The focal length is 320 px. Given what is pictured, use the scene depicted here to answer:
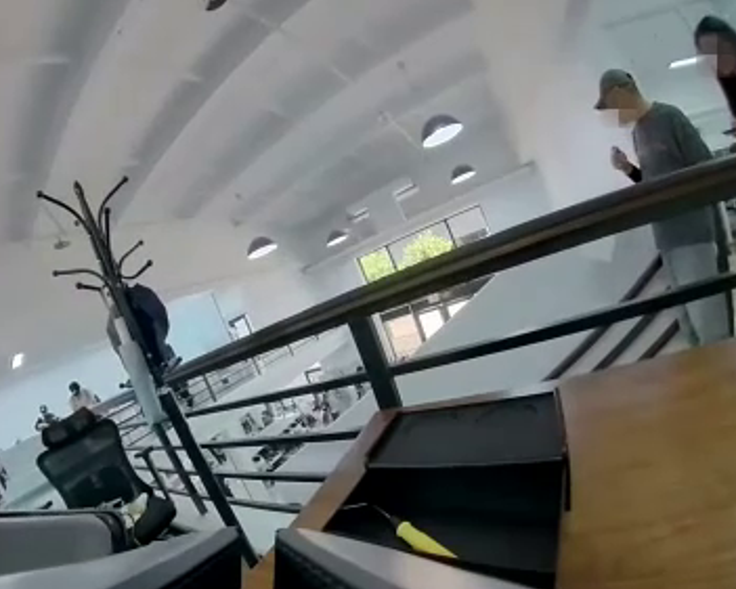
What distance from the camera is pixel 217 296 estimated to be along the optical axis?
5.012 meters

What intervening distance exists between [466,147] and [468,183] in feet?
2.114

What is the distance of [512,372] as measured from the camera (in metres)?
2.001

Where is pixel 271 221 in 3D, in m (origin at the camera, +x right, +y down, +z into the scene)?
(-1.845, -1.523, 6.274)

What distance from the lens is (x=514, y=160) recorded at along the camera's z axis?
5681 millimetres

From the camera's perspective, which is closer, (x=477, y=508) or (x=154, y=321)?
(x=477, y=508)

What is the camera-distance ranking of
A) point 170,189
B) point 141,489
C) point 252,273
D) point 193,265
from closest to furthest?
point 141,489 → point 170,189 → point 193,265 → point 252,273

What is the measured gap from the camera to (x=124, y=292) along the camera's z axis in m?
0.781

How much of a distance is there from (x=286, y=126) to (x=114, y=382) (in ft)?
14.138

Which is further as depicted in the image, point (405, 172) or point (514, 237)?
point (405, 172)

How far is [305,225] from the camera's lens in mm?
6854

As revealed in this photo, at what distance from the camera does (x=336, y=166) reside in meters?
5.760

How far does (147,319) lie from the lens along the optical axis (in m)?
0.789

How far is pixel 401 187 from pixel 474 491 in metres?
6.371

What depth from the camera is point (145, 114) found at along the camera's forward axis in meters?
2.812

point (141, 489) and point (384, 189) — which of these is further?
point (384, 189)

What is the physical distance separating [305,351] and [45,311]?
4308 mm

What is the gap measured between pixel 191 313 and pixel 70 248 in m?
2.119

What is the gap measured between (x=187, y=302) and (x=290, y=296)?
2.048m

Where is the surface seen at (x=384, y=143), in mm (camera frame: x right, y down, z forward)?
(356, -2496, 5434)

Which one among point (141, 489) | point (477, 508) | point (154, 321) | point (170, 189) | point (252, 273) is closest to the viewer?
point (477, 508)

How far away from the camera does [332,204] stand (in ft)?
21.512

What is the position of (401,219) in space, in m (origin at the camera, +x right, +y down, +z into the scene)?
(0.672, -1.472, 6.568)
